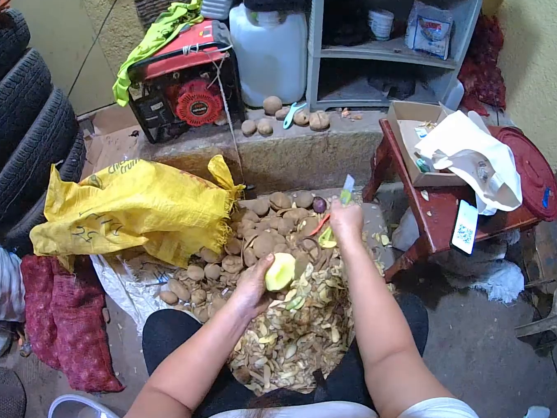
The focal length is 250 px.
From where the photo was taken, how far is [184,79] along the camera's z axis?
69.3cm

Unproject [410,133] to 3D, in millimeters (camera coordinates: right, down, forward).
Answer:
(415, -231, 690)

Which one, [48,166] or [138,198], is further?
[48,166]

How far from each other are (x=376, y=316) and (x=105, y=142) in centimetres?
141.3

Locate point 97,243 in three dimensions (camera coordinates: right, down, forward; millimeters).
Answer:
(-530, 108, 602)

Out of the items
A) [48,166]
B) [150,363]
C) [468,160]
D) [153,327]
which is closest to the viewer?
[150,363]

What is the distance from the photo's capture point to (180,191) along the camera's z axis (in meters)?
0.666

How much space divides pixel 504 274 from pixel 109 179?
167.3 cm

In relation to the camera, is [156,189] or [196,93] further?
[196,93]

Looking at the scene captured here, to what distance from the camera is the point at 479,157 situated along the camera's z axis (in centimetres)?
52.3

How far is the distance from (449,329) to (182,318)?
94.9 centimetres

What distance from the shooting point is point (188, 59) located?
57.6 cm

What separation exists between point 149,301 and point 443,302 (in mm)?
1123

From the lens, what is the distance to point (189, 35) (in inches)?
23.95

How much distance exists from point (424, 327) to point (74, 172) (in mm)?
1562

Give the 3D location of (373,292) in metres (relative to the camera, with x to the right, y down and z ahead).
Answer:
(0.146, 0.129, 0.357)

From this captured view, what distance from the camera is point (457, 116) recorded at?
645mm

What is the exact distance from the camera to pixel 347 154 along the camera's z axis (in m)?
0.911

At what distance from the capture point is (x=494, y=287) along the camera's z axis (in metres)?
0.788

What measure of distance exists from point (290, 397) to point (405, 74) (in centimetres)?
113.6

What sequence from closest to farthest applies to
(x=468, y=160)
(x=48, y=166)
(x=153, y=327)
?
(x=153, y=327), (x=468, y=160), (x=48, y=166)

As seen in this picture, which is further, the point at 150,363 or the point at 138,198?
the point at 138,198

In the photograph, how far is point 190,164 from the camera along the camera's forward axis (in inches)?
33.72
